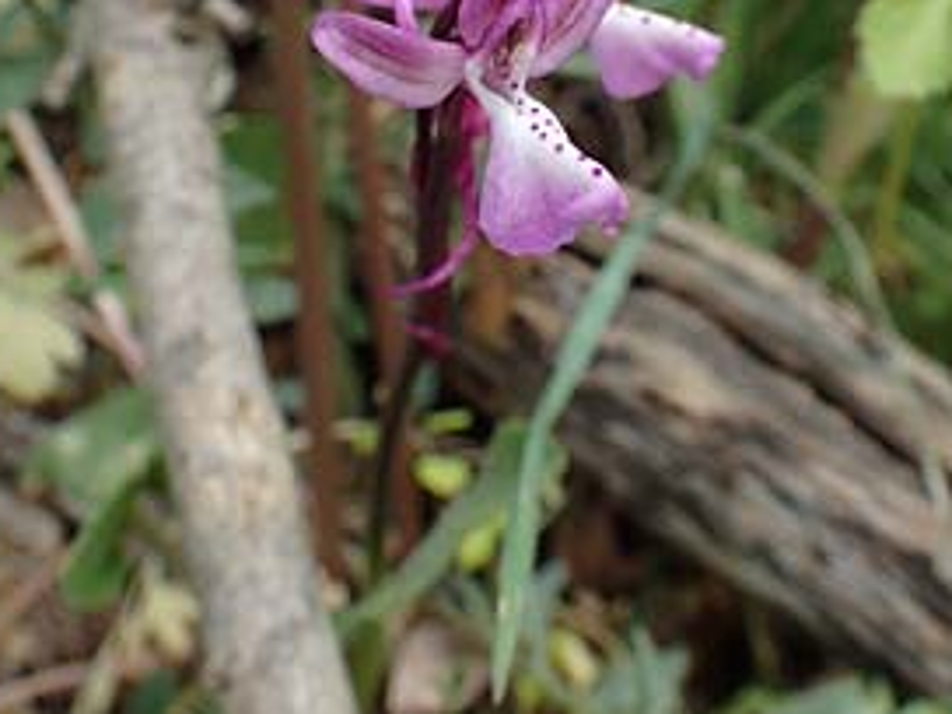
How far away from the viewer does the green leaf at (565,390) sit? (Unit: centimetres) Leave out the unit. 22.6
distance from the green leaf at (565,390) to the plant stem at (299,71)? (Unit: centimetres) Leave out the unit. 4.6
